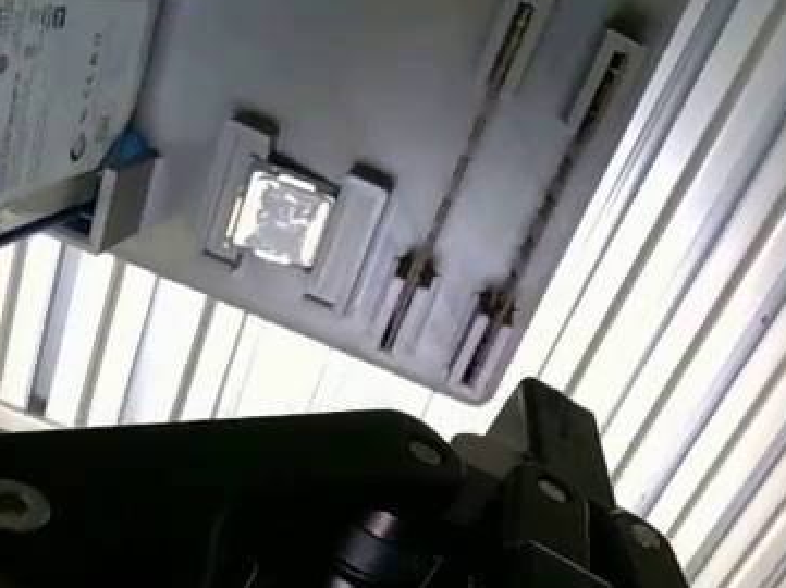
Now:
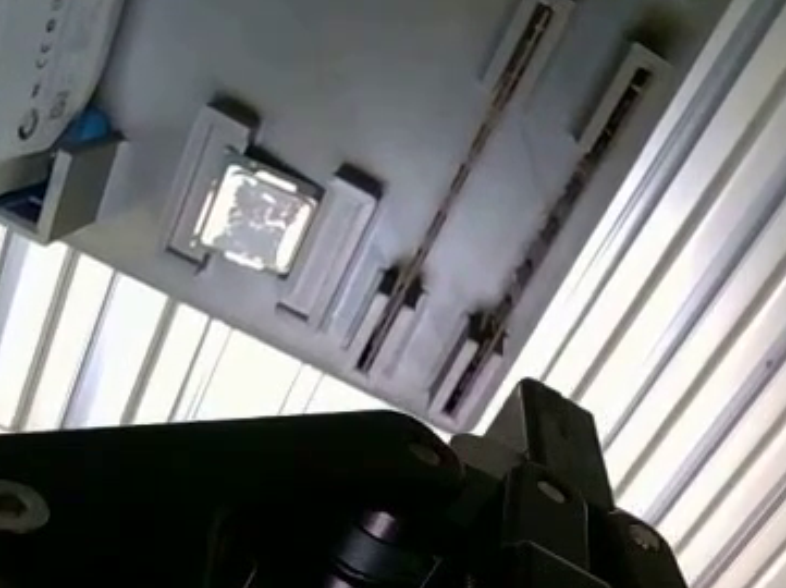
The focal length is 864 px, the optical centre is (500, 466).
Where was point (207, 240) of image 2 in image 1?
[239, 241]
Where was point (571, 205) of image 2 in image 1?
[563, 184]
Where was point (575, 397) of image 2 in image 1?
[583, 368]
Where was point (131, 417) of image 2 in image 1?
[179, 410]
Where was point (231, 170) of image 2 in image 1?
[256, 176]
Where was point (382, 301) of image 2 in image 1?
[399, 285]
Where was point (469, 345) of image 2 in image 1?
[481, 319]
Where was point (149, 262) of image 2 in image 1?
[187, 265]
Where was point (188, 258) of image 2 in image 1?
[222, 258]
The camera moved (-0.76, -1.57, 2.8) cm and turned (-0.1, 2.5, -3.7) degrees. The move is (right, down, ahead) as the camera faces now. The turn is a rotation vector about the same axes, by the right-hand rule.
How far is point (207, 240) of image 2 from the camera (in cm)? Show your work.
Same point in image 1: (239, 241)
Lens distortion: small
Without the rotation = (239, 241) rotated by (0.1, -2.5, 3.7) degrees = (213, 218)
Disparity in y = 218 - 240 = -22 px
Pixels from centre = 218 - 466 = -248 px
Depth = (focal length * move down - pixels from centre * move ahead) / disparity = (864 * (-1.57) - (-248) * 2.8) / (-22) = (-1356.48 - (-694.4)) / (-22) = -662.08 / (-22) = 30.1 cm
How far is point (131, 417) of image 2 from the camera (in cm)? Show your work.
Same point in image 1: (179, 410)
Lens distortion: small
Without the rotation = (179, 410) rotated by (0.1, -2.5, 3.7) degrees = (140, 385)
Disparity in y = 385 - 417 = -32 px
Pixels from centre = 385 - 466 = -81 px
Depth = (focal length * move down - pixels from centre * move ahead) / disparity = (864 * (-1.57) - (-81) * 2.8) / (-32) = (-1356.48 - (-226.8)) / (-32) = -1129.68 / (-32) = 35.3 cm
